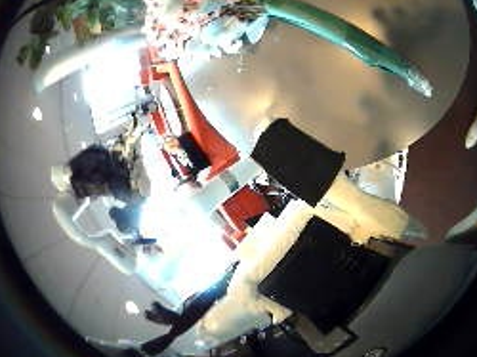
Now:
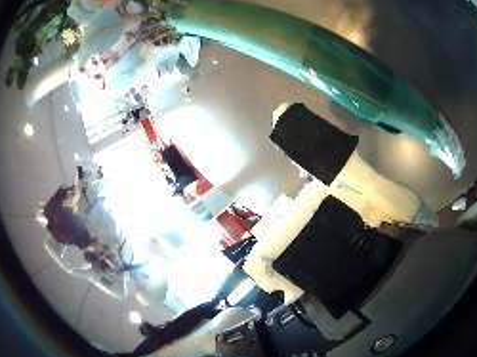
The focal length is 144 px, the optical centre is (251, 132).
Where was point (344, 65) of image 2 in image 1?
[363, 40]
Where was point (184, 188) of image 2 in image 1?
[197, 173]
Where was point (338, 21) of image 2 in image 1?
[359, 23]
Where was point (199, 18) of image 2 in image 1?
[291, 9]
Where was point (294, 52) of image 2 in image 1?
[342, 33]
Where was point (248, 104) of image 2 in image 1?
[302, 67]
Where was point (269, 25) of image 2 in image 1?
[331, 21]
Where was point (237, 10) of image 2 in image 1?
[314, 10]
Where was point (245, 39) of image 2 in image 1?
[319, 25]
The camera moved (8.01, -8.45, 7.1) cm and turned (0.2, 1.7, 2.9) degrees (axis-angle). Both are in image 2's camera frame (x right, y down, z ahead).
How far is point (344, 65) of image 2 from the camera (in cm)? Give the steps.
In image 1: (363, 40)
Lens distortion: too large to triangulate
Depth ≈ 6.0 cm
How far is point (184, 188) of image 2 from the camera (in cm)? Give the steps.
In image 1: (197, 173)
Lens distortion: too large to triangulate
Depth ≈ 100.3 cm
